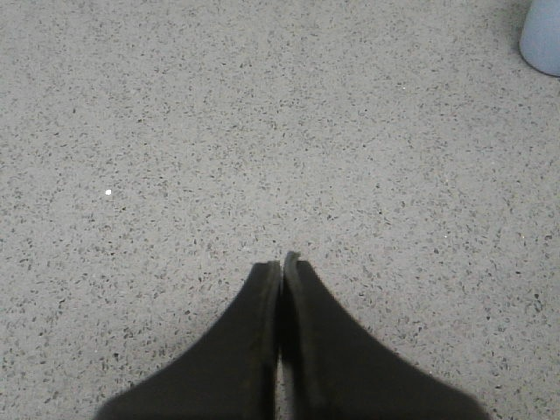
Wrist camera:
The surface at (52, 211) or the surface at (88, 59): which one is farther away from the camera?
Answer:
the surface at (88, 59)
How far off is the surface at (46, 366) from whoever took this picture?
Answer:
23.1 cm
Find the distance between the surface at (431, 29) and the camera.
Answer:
36.0 cm
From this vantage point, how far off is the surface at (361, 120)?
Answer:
31.3 cm
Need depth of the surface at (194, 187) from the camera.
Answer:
28.4 cm
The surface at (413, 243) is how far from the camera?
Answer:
26.8 cm
